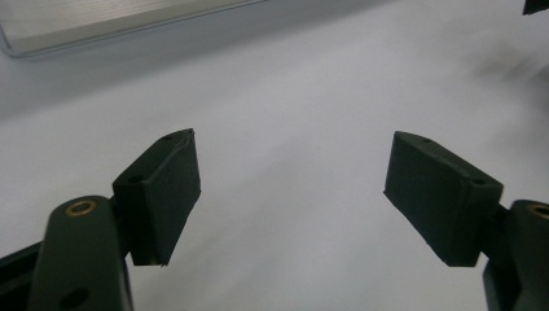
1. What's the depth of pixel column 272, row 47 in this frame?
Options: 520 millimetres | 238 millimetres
238 millimetres
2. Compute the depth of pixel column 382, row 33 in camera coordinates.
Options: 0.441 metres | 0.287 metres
0.287 metres
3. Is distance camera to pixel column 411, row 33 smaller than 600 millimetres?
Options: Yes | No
Yes
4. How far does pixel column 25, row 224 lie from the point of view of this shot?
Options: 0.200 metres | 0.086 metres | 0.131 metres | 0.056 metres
0.131 metres
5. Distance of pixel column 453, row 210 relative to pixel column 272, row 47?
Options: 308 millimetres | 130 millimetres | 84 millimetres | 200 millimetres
200 millimetres
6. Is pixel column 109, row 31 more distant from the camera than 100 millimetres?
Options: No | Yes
Yes
